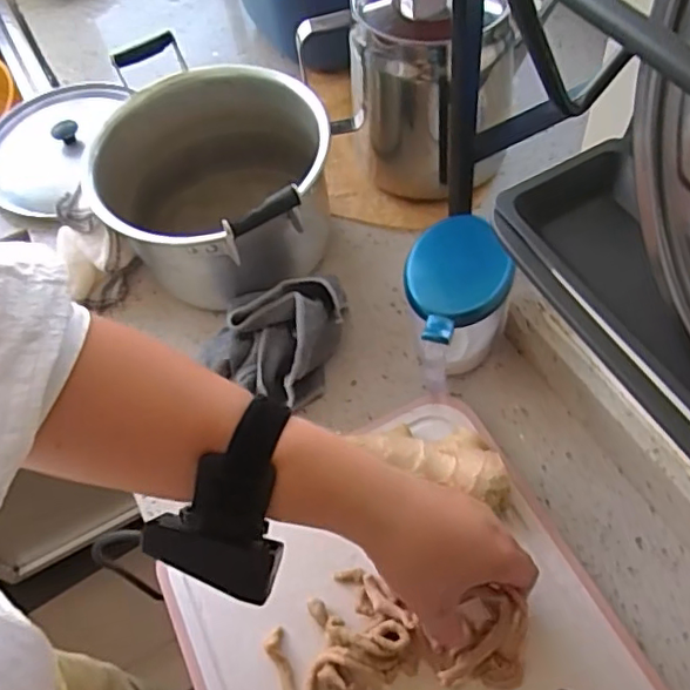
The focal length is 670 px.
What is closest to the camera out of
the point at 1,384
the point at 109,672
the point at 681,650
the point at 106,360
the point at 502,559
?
the point at 1,384

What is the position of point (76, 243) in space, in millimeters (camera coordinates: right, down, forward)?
(-224, -85, 564)

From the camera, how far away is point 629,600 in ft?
1.398

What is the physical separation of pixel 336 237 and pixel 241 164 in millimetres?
117

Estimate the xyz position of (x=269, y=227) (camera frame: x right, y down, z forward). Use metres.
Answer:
(-0.056, -0.088, 0.501)

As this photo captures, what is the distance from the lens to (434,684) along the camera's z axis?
403 mm

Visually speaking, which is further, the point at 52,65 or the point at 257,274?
the point at 52,65

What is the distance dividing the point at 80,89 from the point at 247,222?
423 mm

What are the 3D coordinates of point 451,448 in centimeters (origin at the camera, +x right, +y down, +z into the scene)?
(7.2, 7.0, 45.1)

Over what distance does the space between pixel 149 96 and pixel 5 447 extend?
15.65 inches

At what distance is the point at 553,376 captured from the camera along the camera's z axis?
0.497 meters

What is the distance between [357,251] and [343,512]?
0.330m

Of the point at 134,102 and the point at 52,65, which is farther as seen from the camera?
the point at 52,65

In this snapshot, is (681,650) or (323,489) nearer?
(323,489)

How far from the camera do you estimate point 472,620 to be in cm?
41.7

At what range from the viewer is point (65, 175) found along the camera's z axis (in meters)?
0.700

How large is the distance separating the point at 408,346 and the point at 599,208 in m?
0.241

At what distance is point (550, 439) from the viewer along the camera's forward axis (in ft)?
1.604

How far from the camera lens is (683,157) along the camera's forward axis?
245 mm

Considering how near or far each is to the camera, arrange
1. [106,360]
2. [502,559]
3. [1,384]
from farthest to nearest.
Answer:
[502,559] → [106,360] → [1,384]

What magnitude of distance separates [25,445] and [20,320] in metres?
0.048

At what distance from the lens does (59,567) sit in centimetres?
119.2

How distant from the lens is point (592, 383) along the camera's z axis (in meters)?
0.459
